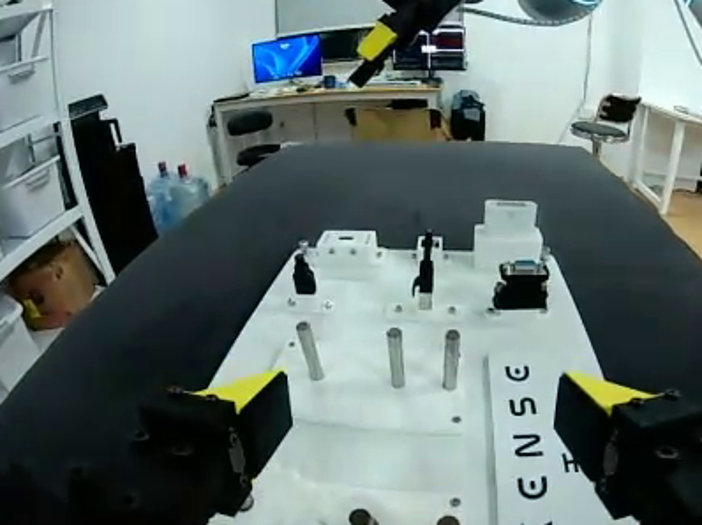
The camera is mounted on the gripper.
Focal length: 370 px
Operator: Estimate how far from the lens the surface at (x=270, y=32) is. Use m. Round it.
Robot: 2.95
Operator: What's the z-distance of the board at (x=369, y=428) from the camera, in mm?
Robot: 187
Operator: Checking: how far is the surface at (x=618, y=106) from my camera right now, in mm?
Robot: 1553
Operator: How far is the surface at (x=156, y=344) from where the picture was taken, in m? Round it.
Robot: 0.28
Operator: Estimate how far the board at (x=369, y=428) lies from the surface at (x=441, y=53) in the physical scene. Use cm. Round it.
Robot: 300
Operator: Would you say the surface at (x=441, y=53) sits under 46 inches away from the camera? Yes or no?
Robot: no
